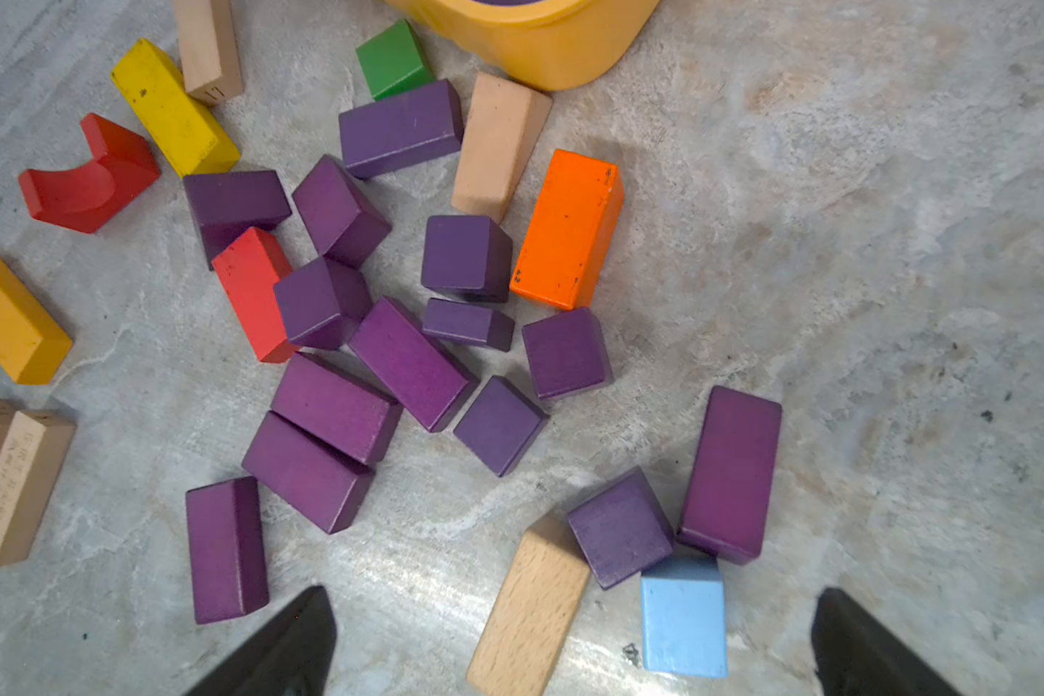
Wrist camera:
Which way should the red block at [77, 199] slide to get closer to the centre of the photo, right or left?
right

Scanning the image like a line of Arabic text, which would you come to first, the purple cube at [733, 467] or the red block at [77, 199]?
the purple cube

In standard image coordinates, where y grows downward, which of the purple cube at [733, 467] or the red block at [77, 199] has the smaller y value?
the red block

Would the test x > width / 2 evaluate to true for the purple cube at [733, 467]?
yes

